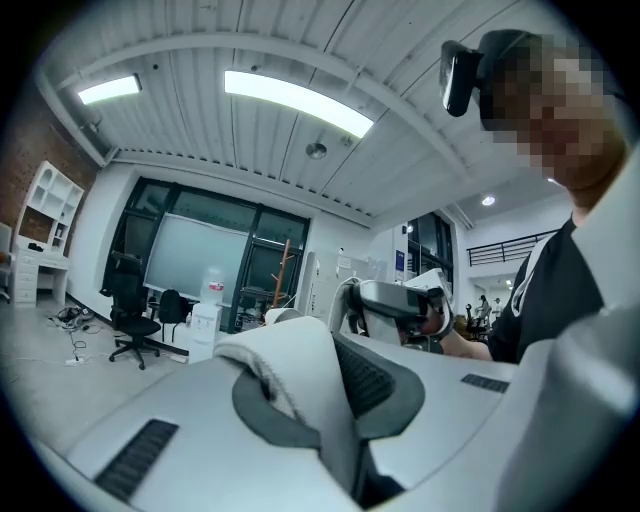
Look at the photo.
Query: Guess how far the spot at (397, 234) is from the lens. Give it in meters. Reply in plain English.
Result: It's 3.57 m away.
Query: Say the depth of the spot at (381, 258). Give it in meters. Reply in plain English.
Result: The camera is 3.21 m from the spot at (381, 258).
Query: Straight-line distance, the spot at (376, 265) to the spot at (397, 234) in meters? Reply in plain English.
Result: approx 1.49 m
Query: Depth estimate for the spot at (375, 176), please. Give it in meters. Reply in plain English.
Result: About 1.98 m.
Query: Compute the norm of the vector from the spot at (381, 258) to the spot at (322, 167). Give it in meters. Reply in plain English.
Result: I'd say 2.22 m.
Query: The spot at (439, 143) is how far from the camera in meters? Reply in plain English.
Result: About 1.04 m.
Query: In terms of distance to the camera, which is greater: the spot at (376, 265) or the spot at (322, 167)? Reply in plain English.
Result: Farther: the spot at (376, 265)
